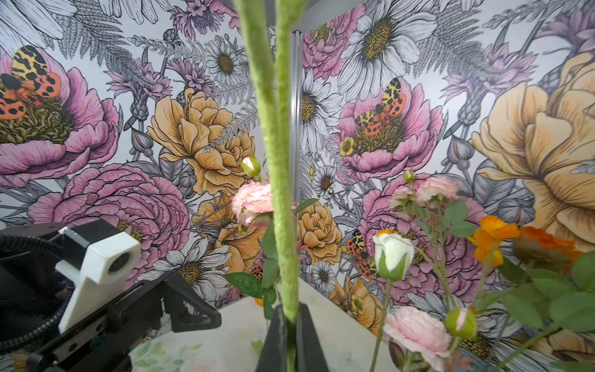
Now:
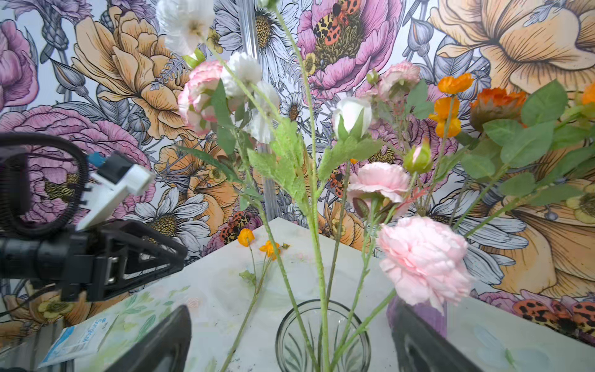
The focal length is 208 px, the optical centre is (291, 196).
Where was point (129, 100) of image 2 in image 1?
[184, 161]
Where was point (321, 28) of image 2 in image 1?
[362, 120]
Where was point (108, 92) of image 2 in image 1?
[168, 154]
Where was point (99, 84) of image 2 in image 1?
[163, 147]
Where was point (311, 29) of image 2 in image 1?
[353, 118]
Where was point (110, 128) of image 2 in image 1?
[163, 183]
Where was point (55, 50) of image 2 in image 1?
[136, 121]
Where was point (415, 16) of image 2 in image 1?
[456, 134]
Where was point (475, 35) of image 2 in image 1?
[519, 167]
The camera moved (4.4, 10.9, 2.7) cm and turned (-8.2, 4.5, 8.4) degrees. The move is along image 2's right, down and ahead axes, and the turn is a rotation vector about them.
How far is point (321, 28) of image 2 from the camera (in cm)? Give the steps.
Match in image 1: (362, 120)
Lens distortion: small, but non-square pixels can throw off triangulation
Depth by eye ≈ 59.6 cm
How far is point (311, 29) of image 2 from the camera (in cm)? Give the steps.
Match in image 1: (353, 118)
Lens distortion: small, but non-square pixels can throw off triangulation
Depth by eye ≈ 61.7 cm
